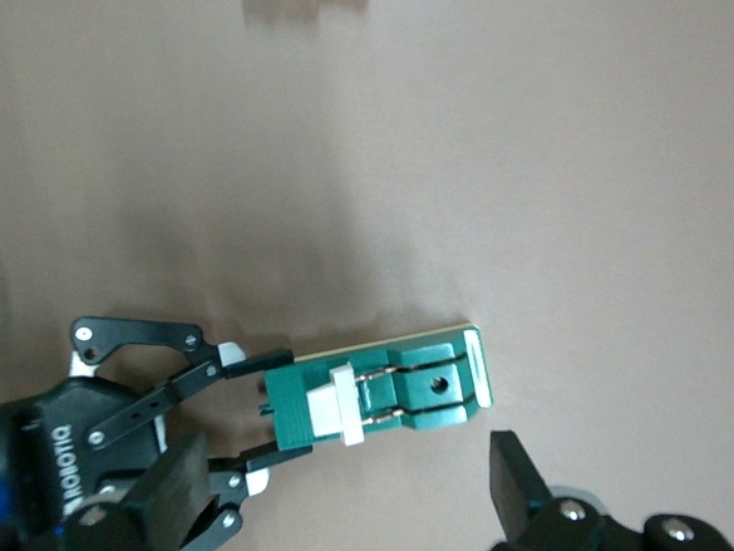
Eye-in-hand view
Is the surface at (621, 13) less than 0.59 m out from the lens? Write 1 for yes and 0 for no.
1

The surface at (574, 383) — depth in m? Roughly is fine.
approx. 0.28 m

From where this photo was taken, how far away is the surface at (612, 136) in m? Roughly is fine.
approx. 0.29 m

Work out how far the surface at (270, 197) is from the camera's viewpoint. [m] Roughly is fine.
approx. 0.29 m

